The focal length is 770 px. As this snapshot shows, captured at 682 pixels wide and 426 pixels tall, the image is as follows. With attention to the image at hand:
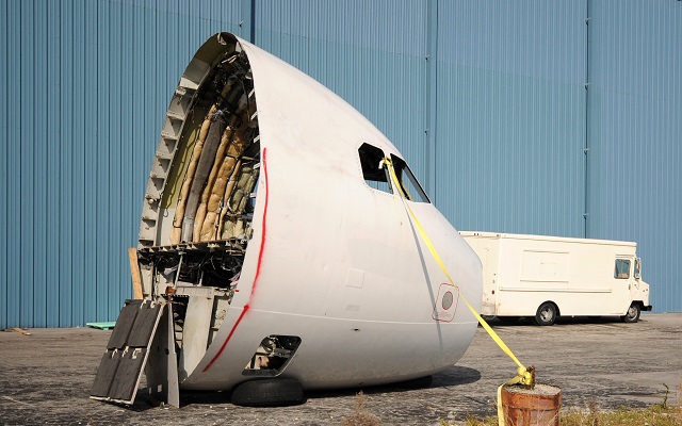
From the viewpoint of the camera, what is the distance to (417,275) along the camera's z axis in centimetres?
1016

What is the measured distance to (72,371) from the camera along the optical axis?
510 inches

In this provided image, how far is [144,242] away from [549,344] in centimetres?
1242

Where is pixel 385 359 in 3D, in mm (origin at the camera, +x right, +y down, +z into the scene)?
(580, 1921, 10156)

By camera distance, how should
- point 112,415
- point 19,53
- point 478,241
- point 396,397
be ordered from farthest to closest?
point 478,241
point 19,53
point 396,397
point 112,415

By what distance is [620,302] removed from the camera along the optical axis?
29.0m

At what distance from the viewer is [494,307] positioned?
25.7 metres

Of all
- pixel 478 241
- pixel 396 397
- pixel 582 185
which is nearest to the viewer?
pixel 396 397

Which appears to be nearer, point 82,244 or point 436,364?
point 436,364

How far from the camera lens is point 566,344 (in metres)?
20.4

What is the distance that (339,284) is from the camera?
925 cm

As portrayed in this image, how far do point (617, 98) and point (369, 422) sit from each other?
103 ft

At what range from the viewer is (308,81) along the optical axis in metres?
10.4

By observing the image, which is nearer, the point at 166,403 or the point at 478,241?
the point at 166,403

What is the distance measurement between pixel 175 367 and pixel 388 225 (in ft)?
10.3

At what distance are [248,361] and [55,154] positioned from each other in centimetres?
1598

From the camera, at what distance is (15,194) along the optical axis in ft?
72.5

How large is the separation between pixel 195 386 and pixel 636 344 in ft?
50.7

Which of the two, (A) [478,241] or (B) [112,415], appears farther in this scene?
(A) [478,241]

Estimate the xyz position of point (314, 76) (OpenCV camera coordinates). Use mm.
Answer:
(-920, -4827, 27312)

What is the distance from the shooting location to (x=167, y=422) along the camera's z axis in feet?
28.1

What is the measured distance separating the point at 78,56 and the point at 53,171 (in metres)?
3.57

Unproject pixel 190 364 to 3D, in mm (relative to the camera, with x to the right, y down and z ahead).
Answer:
(-1780, 1793, 9148)
